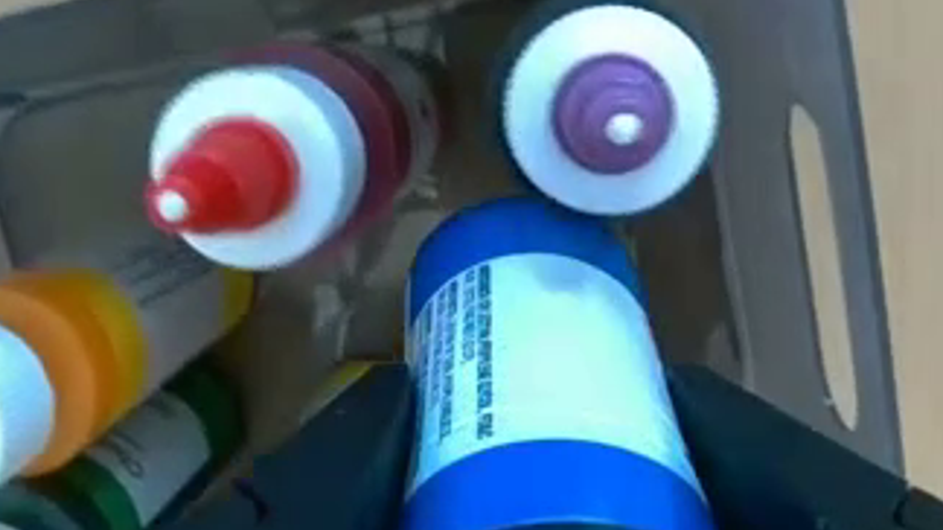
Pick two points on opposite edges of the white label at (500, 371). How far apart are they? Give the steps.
Actual span ≈ 2.6 cm
Edge pixels: (413, 373), (660, 370)
Span in pixels = sqrt((660 - 413)^2 + (373 - 370)^2) = 247 px
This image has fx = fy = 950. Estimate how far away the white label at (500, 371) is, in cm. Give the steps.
Distance from the camera = focal length * actual span / span in pixels = 950 * 2.6 / 247 = 10.0 cm
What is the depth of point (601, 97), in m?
0.117
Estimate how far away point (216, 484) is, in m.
0.236
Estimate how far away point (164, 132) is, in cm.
12.7
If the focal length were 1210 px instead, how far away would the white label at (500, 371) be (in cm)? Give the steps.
Distance from the camera = focal length * actual span / span in pixels = 1210 * 2.6 / 247 = 12.7 cm
